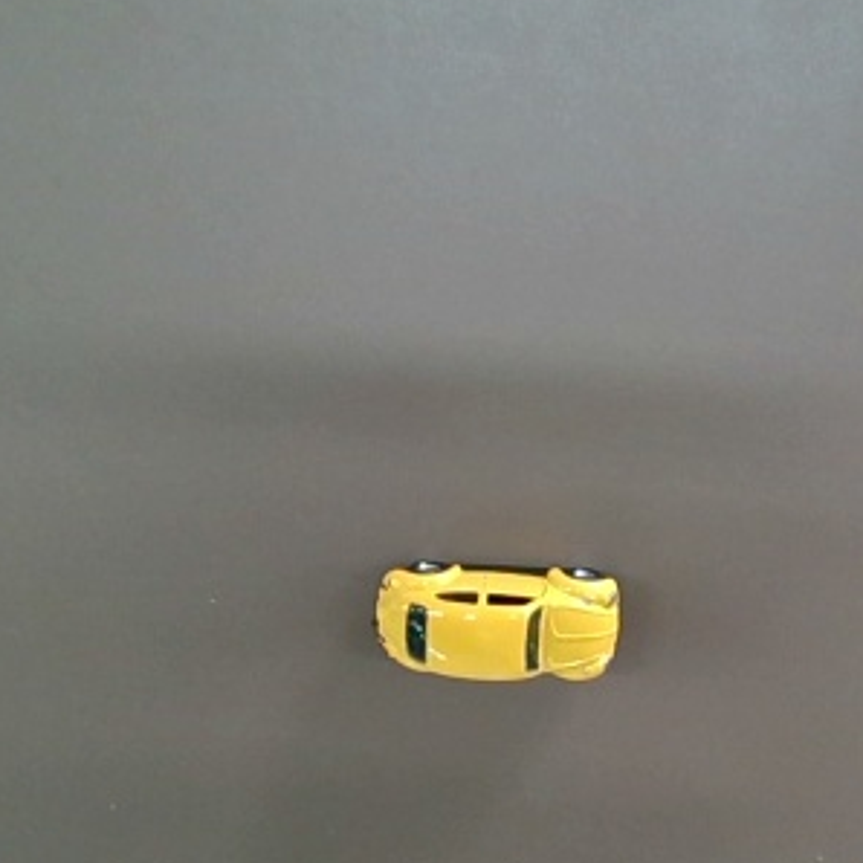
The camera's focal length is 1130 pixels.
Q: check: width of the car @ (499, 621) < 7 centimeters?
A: yes
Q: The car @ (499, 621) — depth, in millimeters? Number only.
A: 467
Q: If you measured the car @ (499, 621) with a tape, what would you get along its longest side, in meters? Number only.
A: 0.105
